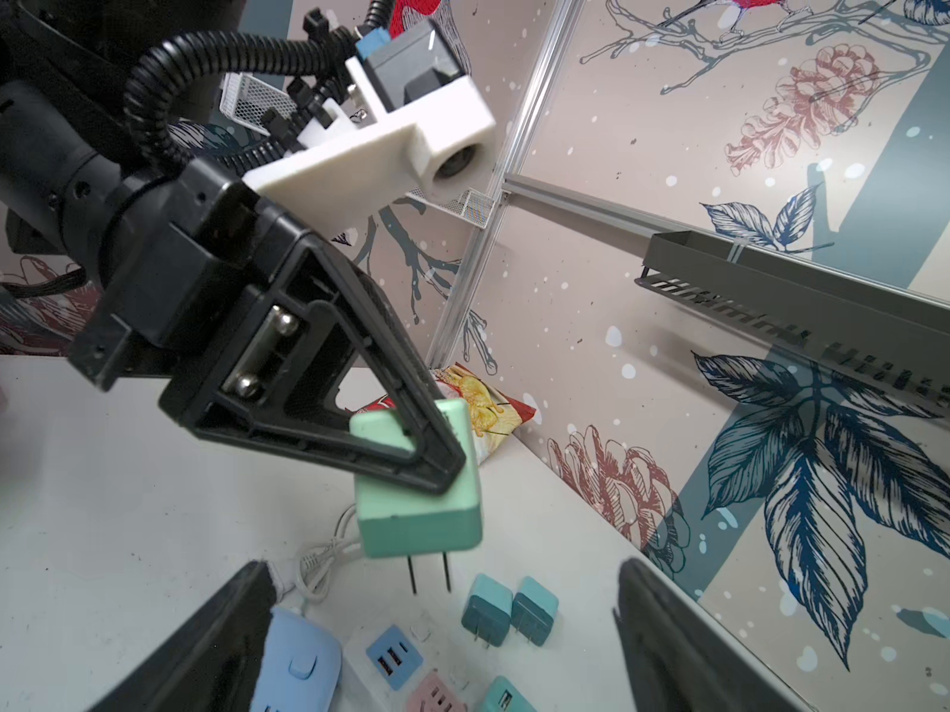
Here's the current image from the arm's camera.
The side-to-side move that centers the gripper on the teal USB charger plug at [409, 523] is 1.0 cm left.
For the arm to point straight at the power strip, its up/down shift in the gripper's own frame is 24.5 cm down.
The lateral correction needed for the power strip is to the left.
